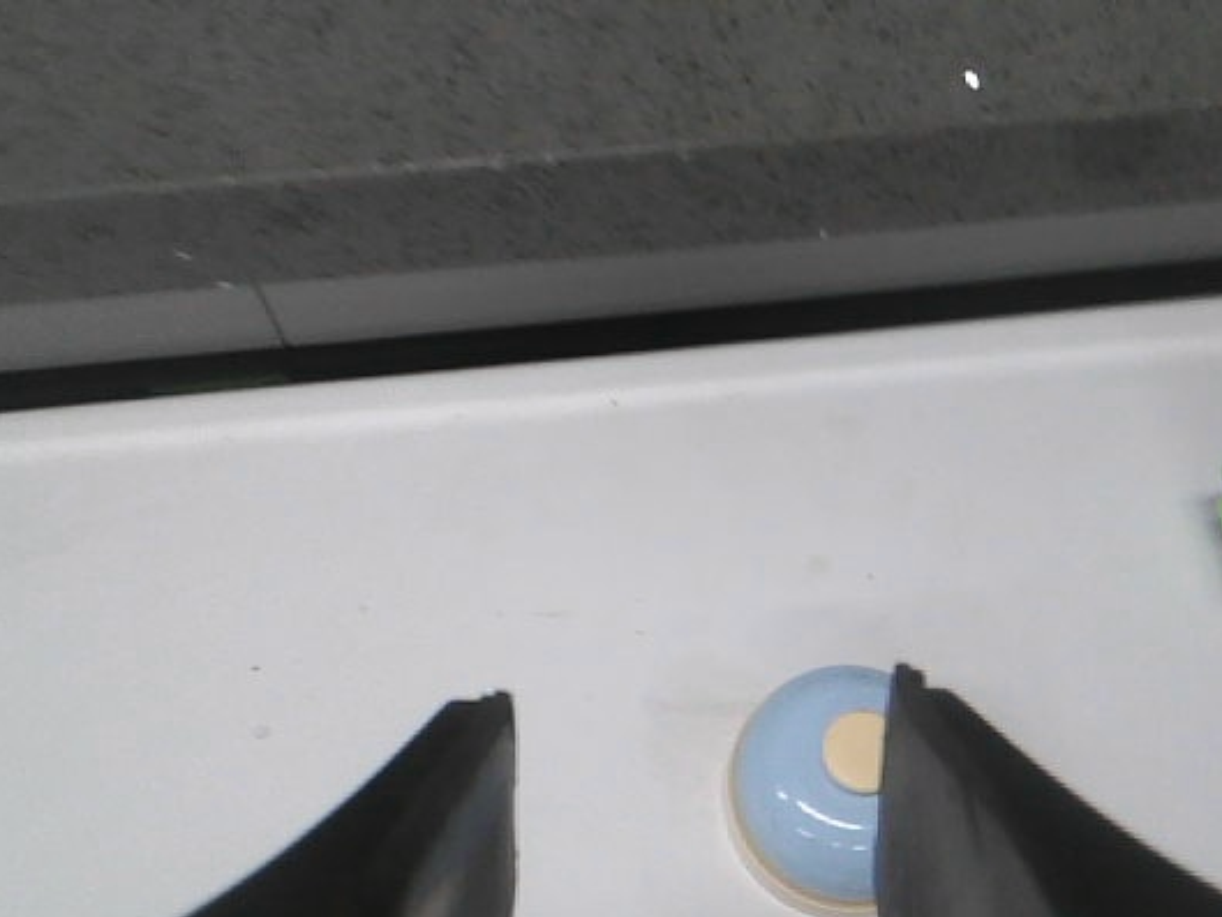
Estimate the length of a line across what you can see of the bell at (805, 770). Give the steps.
True size ≈ 5.8 cm
Opposite edges: (797, 906), (812, 670)
Apparent size = sqrt((812 - 797)^2 + (906 - 670)^2) = 236 px
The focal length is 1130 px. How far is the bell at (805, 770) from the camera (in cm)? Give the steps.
Depth = focal length * true size / apparent size = 1130 * 5.8 / 236 = 27.8 cm
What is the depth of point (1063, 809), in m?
0.091
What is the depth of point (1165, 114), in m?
0.297
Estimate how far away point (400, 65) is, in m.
0.306
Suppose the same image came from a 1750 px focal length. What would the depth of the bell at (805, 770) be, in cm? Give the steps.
Depth = focal length * true size / apparent size = 1750 * 5.8 / 236 = 43.0 cm
